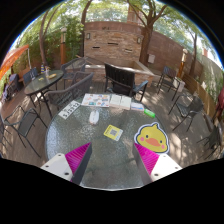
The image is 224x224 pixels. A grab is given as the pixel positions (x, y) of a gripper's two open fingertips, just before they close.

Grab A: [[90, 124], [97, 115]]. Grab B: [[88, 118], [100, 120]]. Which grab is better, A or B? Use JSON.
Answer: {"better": "B", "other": "finger_hits_object"}

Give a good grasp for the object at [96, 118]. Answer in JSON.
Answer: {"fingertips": [[88, 117], [100, 118]]}

